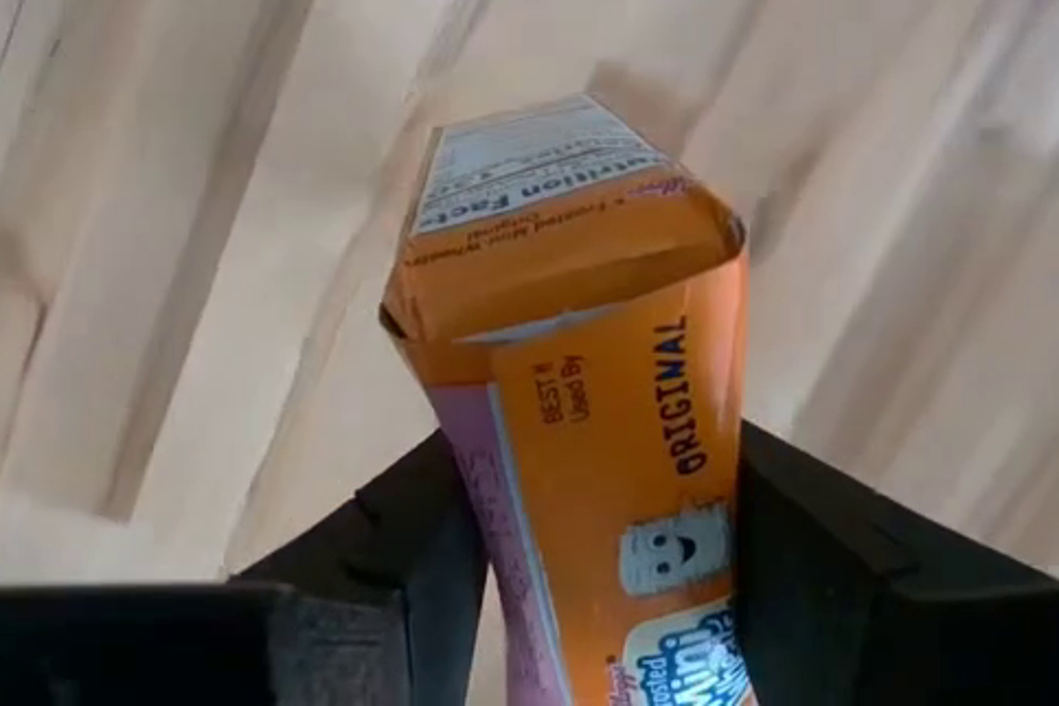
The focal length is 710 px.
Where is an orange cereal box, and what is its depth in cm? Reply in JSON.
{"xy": [575, 356], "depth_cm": 7.1}
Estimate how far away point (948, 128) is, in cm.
25.9
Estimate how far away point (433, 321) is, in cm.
7.3
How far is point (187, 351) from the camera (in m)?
0.241
